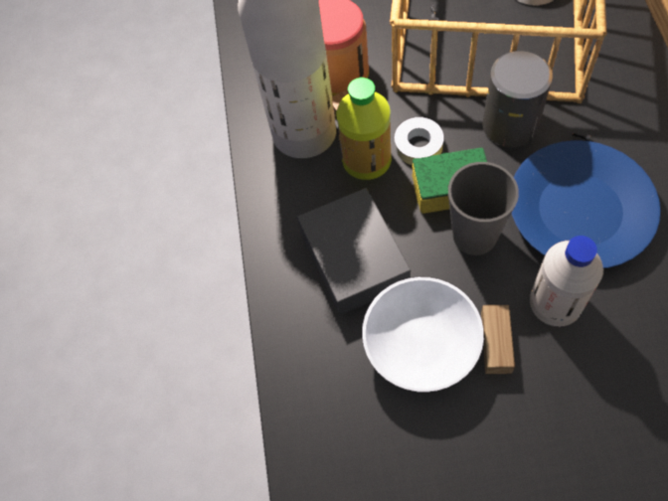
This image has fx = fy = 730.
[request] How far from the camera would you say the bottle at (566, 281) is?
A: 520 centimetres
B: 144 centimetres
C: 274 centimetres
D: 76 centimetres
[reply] D
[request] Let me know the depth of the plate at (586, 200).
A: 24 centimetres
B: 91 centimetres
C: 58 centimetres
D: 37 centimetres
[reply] B
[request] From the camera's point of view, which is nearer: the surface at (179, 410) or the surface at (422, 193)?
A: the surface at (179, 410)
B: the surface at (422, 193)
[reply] B
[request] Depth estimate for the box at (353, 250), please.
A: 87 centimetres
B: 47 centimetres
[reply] A
